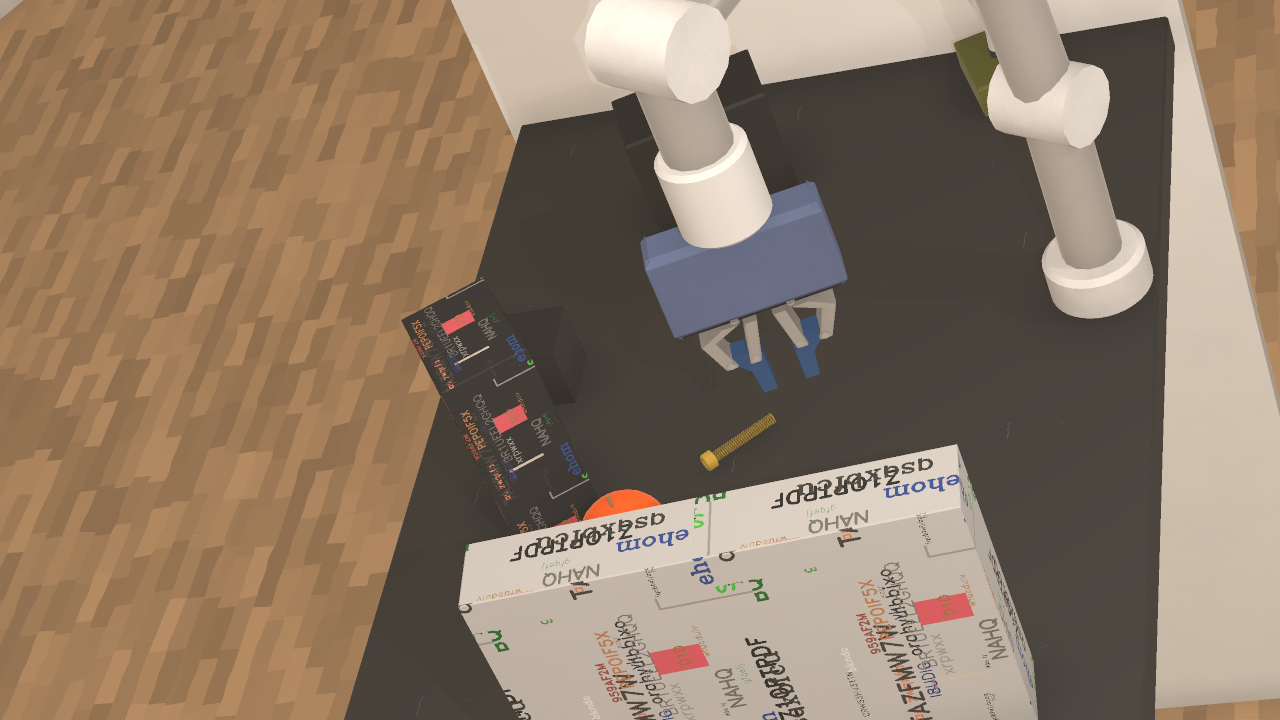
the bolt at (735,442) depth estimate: 1.84 m
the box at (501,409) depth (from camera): 1.75 m
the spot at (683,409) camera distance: 1.89 m
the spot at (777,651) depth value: 1.56 m
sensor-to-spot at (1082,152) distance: 1.75 m
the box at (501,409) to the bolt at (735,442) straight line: 0.18 m
